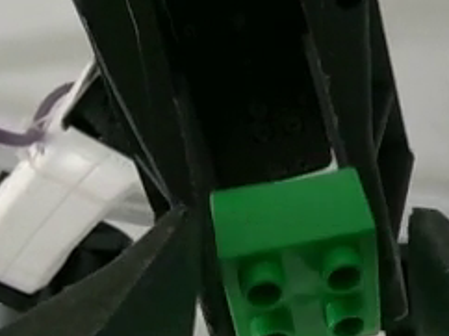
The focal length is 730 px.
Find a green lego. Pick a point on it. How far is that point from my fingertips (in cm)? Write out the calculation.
Where the fingertips would meet: pixel (304, 223), depth ≈ 14.9 cm
Green lego: pixel (297, 251), depth ≈ 14.5 cm
Ahead = object depth − fingertip depth = 14.5 − 14.9 = -0.4 cm
Right of the fingertips ≈ -0.1 cm
Down from the fingertips ≈ 0.5 cm
Total distance = √(ahead² + right² + down²) = √((-0.4)² + (-0.1)² + 0.5²) = 0.6 cm
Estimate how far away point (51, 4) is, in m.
0.816
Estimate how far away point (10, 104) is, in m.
0.926
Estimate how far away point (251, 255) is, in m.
0.144
